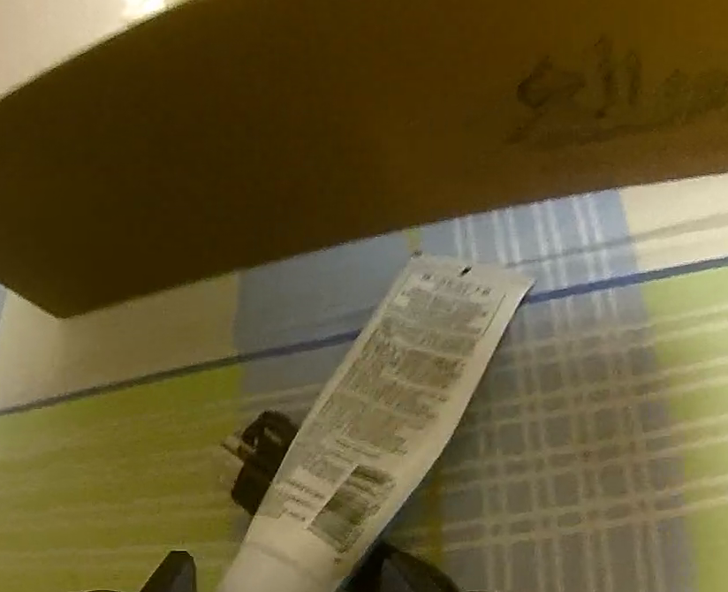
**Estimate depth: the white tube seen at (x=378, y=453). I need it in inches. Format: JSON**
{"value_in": 6.7}

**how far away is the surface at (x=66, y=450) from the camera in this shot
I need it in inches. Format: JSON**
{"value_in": 9.9}

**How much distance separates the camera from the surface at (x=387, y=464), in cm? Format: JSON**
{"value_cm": 16.5}

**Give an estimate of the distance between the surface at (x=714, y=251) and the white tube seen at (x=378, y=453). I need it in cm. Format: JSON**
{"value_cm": 13.0}

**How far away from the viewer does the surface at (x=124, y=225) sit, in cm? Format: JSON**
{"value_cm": 22.5}

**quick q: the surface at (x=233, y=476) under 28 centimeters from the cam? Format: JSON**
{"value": true}

